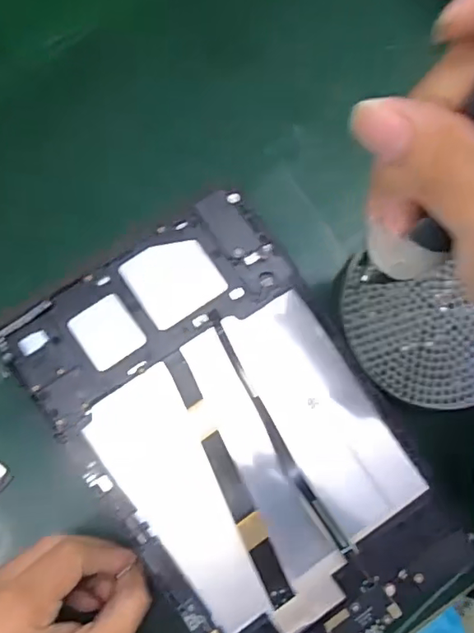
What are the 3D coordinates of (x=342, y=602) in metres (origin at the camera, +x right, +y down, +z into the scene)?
(0.056, 0.152, 0.256)

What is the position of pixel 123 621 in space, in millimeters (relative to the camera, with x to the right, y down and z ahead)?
(-55, 149, 240)

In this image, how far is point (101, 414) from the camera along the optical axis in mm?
578

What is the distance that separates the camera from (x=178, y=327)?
0.293 metres

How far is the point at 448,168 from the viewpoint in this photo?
0.157 metres

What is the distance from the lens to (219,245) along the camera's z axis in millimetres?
303

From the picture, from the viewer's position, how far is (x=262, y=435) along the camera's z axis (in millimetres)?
548

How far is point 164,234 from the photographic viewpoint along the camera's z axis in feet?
1.001

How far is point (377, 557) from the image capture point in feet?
0.856

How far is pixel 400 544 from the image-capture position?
0.263 m

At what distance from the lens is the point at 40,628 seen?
0.208 m

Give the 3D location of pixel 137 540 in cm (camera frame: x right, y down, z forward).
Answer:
(-5.1, 11.8, 26.2)

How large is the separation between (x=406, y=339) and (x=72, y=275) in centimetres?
18.9
